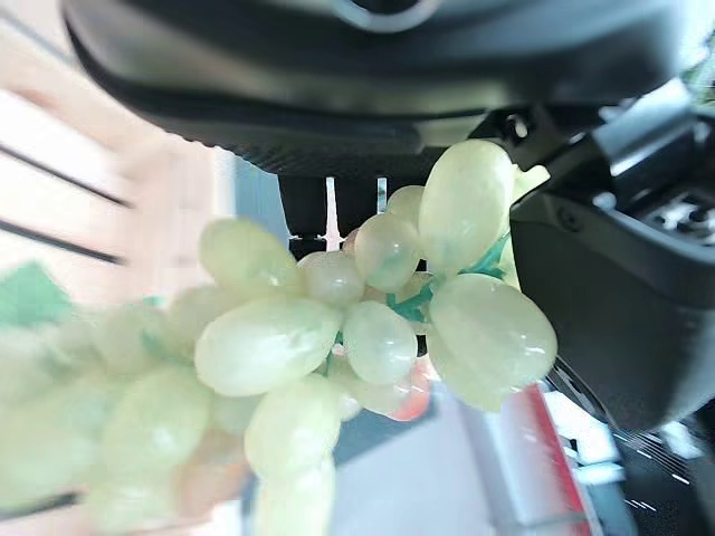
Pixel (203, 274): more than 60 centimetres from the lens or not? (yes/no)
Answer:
No
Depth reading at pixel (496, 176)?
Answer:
Roughly 7.2 centimetres
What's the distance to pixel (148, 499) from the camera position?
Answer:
Roughly 7.5 centimetres
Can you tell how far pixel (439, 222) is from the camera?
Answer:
Roughly 7.9 centimetres
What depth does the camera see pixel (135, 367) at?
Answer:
Roughly 7.2 centimetres
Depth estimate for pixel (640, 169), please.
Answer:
Roughly 4.8 centimetres
